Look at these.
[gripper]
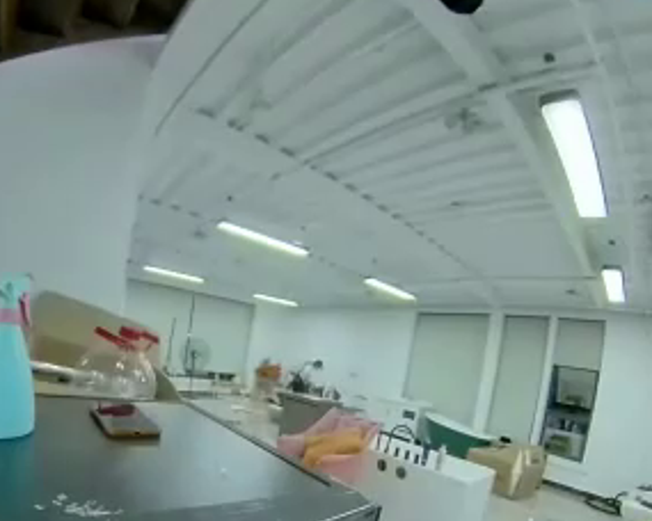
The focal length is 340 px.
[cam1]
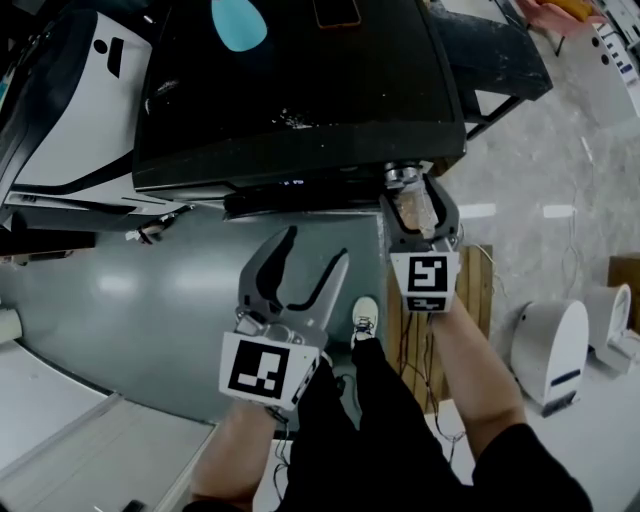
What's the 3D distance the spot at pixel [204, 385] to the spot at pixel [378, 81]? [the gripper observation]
5.20 metres.

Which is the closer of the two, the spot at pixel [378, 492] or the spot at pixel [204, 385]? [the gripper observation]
The spot at pixel [378, 492].

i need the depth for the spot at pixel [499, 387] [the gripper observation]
5.02 metres.

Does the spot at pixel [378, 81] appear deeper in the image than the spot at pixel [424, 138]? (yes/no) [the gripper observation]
No.

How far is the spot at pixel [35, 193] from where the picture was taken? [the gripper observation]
1.26 metres.

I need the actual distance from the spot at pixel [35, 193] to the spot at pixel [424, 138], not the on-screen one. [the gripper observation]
2.46 metres.

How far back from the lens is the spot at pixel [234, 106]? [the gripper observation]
2.53 metres.

